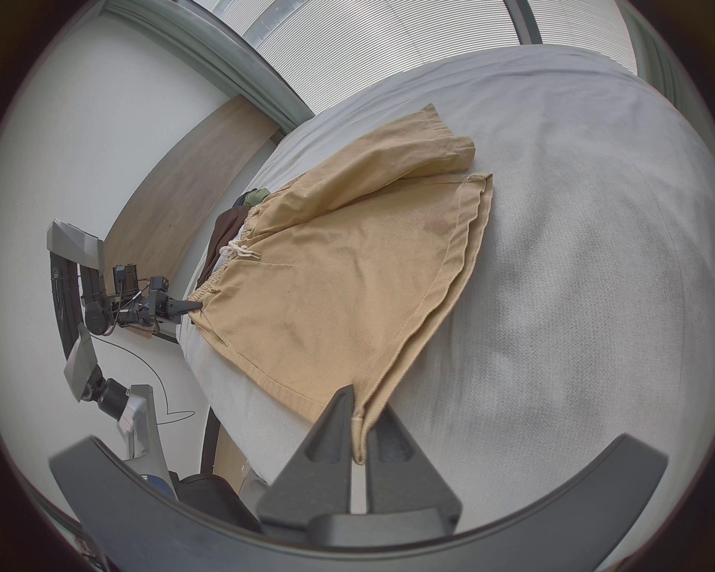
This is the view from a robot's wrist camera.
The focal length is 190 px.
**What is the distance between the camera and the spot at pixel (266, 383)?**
Roughly 18.6 centimeters.

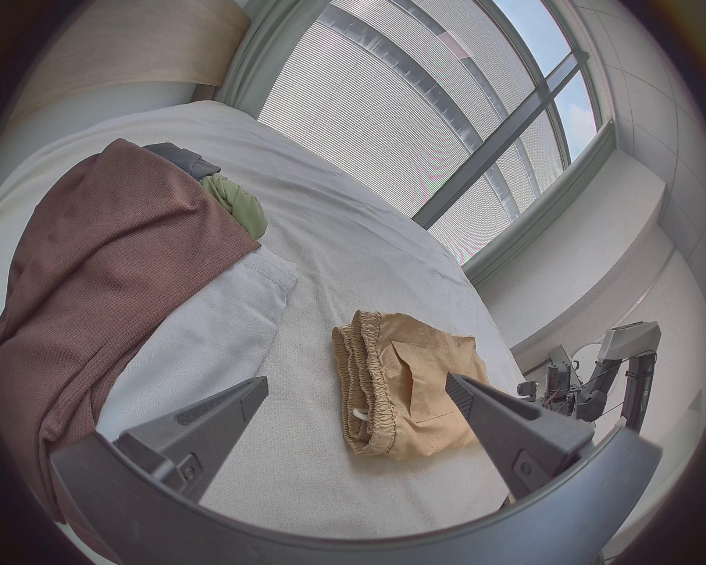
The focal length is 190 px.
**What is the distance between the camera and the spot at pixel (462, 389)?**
Roughly 7.5 centimeters.

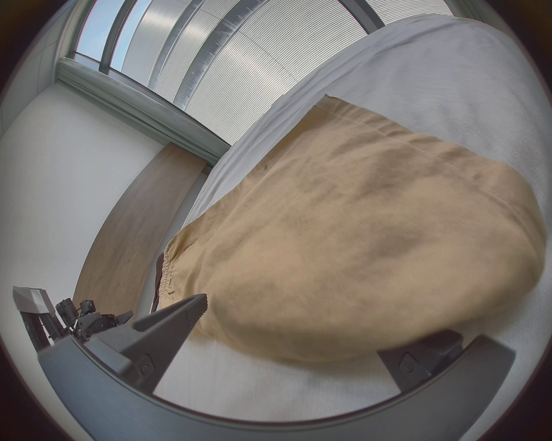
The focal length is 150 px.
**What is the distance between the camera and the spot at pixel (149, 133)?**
Roughly 93.4 centimeters.

